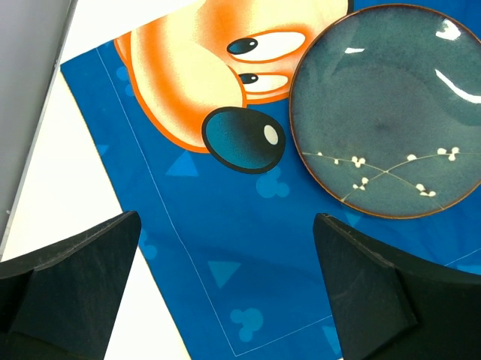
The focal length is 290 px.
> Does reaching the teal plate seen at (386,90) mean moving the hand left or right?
With respect to the fingers, the teal plate is located on the right.
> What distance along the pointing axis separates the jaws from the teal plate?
The approach-axis offset between the TCP and the teal plate is 0.189 meters.
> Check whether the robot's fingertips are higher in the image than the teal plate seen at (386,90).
No.
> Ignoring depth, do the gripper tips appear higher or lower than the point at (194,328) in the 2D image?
In the 2D image, the gripper tips appear higher than the point at (194,328).
